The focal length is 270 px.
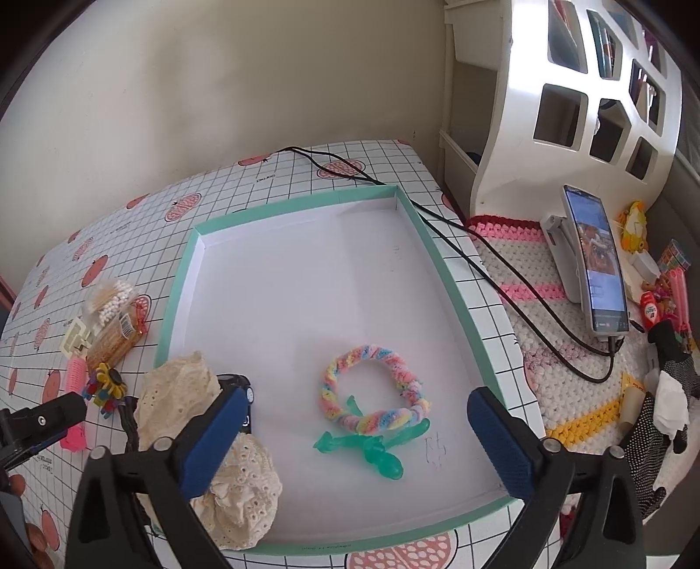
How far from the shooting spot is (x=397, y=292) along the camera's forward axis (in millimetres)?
216

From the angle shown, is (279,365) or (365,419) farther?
(279,365)

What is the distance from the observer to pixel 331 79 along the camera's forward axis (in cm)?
35.0

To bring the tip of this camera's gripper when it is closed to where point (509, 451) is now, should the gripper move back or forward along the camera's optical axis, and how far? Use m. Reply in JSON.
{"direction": "back", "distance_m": 0.064}

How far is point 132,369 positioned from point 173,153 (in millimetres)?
468

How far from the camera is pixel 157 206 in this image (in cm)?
36.3

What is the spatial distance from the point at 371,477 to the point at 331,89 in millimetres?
545

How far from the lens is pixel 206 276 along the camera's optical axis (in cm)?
24.1

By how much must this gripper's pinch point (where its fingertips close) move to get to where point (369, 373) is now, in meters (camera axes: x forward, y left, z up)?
(0.051, -0.009, -0.009)

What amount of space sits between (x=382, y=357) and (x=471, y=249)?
0.150 meters

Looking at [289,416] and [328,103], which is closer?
[289,416]

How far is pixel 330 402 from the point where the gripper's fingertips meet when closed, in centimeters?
4.5

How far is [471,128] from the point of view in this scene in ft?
1.344

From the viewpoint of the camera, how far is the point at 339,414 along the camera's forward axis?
0.512 feet

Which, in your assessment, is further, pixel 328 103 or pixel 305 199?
pixel 328 103

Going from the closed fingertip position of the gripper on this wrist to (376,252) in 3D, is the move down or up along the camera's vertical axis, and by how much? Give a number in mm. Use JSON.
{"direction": "up", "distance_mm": 86}

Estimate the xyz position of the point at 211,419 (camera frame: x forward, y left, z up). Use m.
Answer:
(0.076, 0.048, -0.038)

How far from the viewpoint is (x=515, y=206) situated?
0.832 ft

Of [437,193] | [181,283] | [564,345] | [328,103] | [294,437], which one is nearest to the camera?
[294,437]

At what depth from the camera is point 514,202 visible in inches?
9.84

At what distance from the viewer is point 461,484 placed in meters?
0.132

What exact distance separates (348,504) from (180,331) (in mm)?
191

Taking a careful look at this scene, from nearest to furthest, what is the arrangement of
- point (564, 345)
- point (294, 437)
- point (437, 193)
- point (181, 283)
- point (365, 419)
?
point (365, 419) < point (294, 437) < point (564, 345) < point (181, 283) < point (437, 193)

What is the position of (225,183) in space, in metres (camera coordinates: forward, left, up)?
(0.365, 0.209, 0.199)

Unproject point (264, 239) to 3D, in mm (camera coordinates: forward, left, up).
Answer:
(263, 94, 70)

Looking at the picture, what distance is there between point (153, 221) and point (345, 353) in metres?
0.394

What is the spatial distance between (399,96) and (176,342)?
515 millimetres
